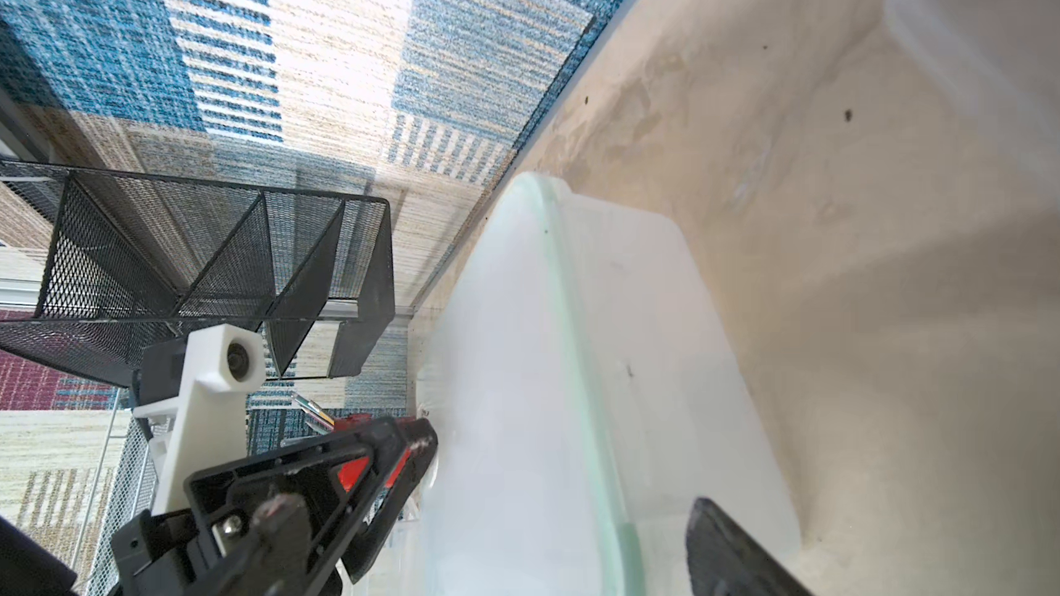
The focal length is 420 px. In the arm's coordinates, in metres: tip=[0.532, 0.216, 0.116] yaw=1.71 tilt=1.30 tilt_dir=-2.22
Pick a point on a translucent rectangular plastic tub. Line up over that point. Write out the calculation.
Translucent rectangular plastic tub: pixel (584, 399)
Spot straight below the gripper: (613, 512)
Error right in the image: about -0.004 m
Error up in the image: about 0.026 m
Image right, in the arm's axes = (cos(yaw), sin(yaw)) = (cos(1.71), sin(1.71)) = (-0.139, 0.990)
Image up, in the arm's axes = (-sin(yaw), cos(yaw)) = (-0.990, -0.139)
Move = error right * image right + error up * image up = -0.004 * (-0.139, 0.990) + 0.026 * (-0.990, -0.139) = (-0.025, -0.008) m
Goal = tip + move = (0.532, 0.216) + (-0.025, -0.008) = (0.507, 0.208) m
Length of the move = sqrt((-0.025)^2 + (-0.008)^2) = 0.026 m
Lined up before the move (within 0.02 m)? 0.026 >= 0.02, so no
